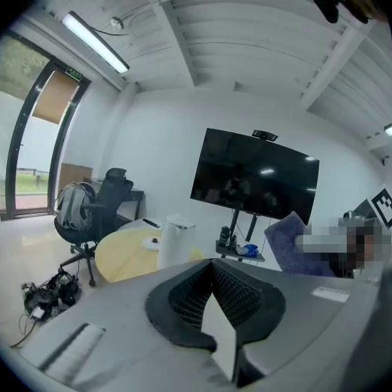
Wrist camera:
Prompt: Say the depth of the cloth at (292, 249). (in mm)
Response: About 131 mm.

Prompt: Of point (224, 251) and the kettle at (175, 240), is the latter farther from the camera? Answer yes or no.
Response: No.

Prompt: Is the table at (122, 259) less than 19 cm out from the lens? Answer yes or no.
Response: No.

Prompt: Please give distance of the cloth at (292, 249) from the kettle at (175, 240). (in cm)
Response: About 39.1 cm.

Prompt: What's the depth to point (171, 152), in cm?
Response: About 159.1 cm.

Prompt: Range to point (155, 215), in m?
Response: About 1.657 m.

